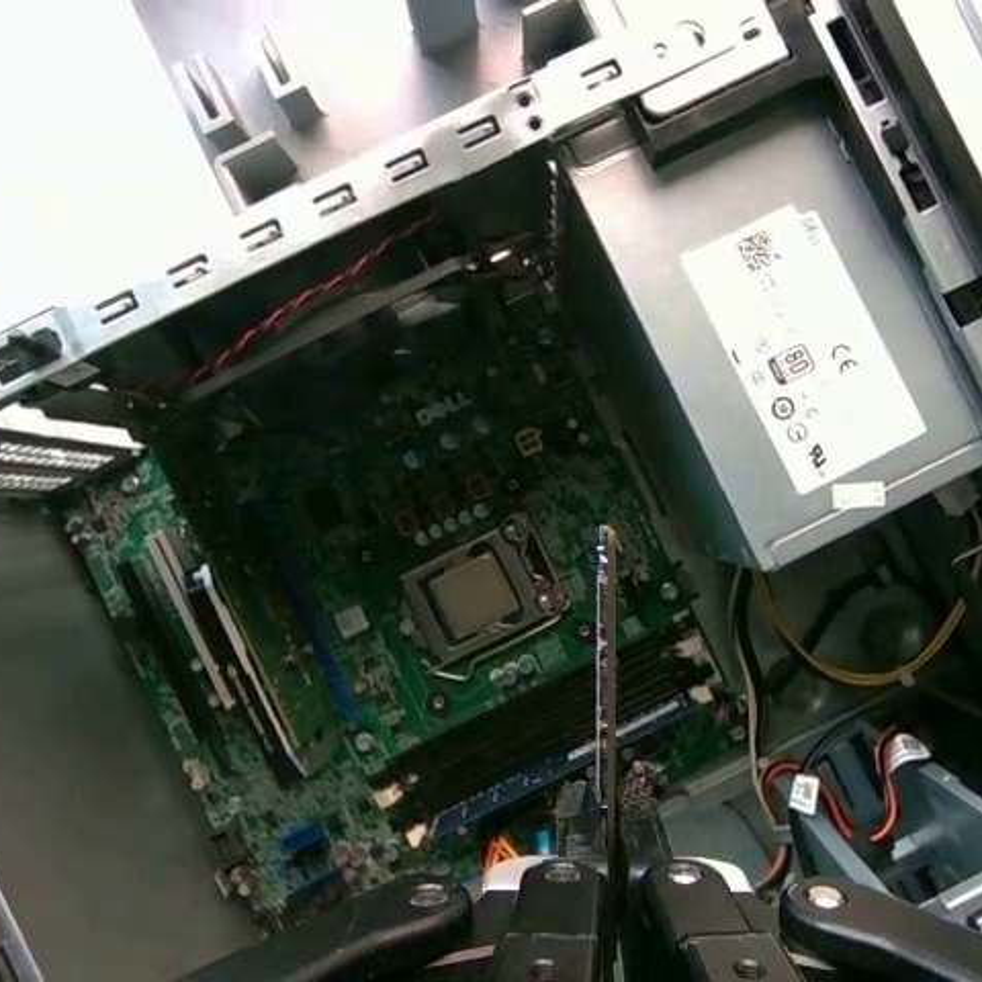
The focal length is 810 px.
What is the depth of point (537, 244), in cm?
32.3
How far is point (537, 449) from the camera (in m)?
0.374
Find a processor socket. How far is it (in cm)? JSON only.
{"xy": [487, 592], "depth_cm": 36.9}
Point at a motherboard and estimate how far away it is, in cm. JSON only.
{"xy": [346, 588], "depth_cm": 37.4}
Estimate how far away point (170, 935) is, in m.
0.317
